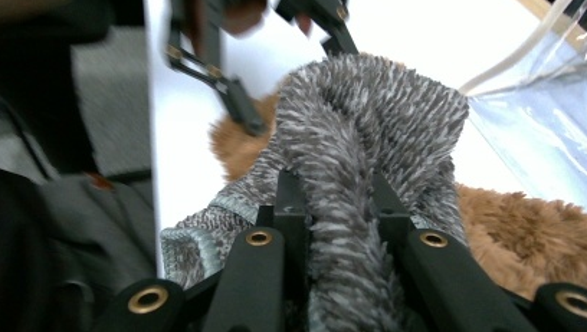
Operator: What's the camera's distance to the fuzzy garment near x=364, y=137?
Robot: About 10.1 centimetres.
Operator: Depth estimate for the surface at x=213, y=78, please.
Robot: About 17.1 centimetres.
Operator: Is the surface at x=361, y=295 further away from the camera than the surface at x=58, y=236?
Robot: No.
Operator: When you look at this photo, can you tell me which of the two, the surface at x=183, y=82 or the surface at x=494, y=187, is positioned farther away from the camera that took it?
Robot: The surface at x=183, y=82.
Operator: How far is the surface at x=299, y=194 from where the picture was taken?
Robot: About 8.4 centimetres.
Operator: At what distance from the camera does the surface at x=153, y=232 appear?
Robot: About 33.8 centimetres.
